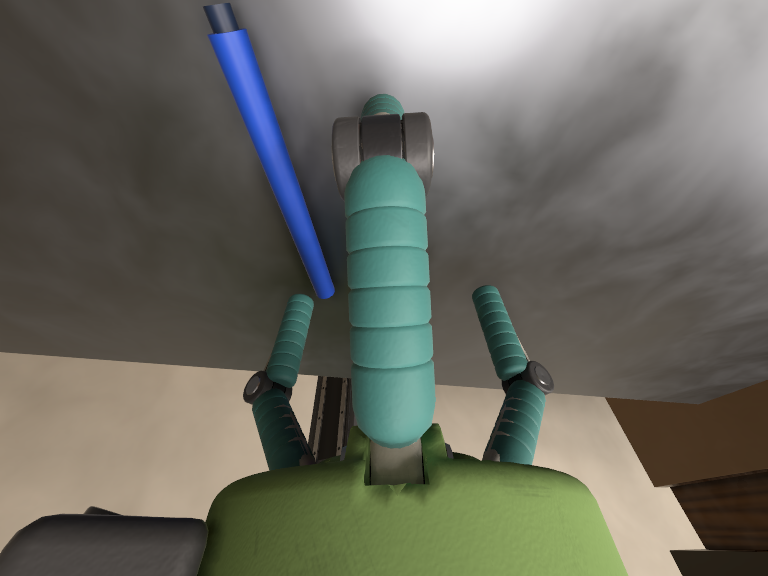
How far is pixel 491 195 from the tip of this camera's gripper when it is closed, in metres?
0.059

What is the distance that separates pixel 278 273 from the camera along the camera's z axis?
0.571 feet

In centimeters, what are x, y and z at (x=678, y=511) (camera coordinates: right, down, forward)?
(181.9, 138.0, 171.4)

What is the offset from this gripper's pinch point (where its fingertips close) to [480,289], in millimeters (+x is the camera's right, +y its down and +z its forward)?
(48, 16, 13)

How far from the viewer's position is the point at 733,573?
1.890 ft

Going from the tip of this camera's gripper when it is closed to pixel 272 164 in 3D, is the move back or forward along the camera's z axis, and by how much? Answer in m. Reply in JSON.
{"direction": "back", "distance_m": 0.019}

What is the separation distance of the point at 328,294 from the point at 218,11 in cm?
12.6

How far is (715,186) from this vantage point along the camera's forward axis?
136 mm

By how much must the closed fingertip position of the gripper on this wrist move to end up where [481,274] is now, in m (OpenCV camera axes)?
(0.060, 0.007, 0.046)

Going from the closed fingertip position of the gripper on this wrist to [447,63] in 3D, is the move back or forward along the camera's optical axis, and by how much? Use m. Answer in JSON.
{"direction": "back", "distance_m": 0.033}

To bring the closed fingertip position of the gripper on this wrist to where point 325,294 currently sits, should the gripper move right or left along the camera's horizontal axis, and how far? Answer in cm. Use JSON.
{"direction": "left", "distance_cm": 3.9}

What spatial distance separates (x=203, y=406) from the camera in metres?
1.564

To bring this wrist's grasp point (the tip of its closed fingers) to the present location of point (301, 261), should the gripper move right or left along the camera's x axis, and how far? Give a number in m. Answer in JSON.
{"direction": "left", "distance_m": 0.052}

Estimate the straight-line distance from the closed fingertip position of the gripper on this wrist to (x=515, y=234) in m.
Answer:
0.076

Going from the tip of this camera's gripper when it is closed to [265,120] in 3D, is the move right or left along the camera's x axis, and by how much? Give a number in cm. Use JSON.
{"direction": "left", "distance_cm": 4.6}

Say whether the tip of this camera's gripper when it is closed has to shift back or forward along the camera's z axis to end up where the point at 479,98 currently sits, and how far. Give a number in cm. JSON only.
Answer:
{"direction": "back", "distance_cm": 2.5}

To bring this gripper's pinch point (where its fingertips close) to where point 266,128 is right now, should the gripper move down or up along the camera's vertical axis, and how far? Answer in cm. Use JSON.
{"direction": "up", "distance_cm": 4.4}

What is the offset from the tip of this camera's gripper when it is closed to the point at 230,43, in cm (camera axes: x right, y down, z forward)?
(-5.0, -6.0, -4.6)
